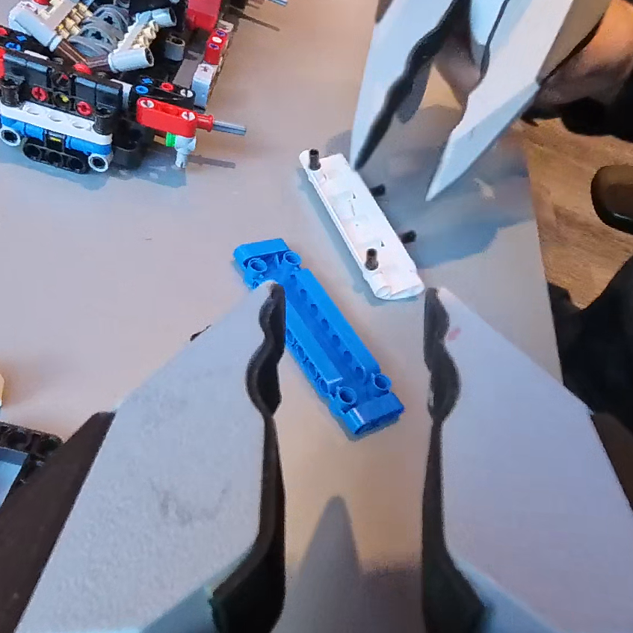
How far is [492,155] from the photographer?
376mm

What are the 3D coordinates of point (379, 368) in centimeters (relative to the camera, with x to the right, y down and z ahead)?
(2.4, 2.0, 22.0)

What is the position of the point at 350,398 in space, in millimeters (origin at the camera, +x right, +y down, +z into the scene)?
(13, 29, 209)

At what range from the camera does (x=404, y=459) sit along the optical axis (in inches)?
8.08

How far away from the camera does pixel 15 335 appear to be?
194 mm

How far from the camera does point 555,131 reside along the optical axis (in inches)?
85.01

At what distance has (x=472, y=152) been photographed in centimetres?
25.5

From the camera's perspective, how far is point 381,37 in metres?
0.267

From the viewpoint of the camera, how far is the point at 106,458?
0.087m

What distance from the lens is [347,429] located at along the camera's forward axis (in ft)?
0.679

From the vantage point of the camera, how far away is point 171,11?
10.91 inches

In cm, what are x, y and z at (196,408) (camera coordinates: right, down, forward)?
(-1.8, 1.5, 9.5)
